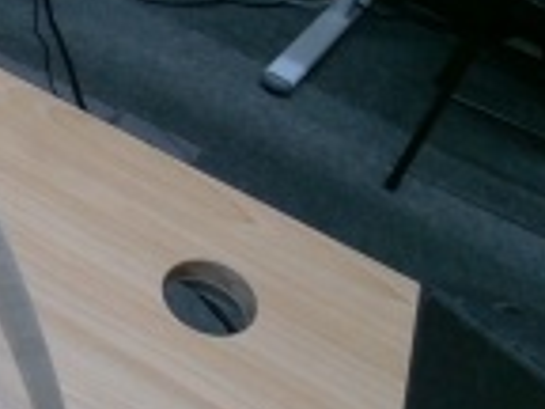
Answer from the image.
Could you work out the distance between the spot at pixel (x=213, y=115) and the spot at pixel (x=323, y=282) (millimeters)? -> 1133
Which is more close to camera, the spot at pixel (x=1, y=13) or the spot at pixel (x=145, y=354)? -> spot at pixel (x=145, y=354)
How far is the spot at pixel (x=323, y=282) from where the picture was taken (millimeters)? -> 447
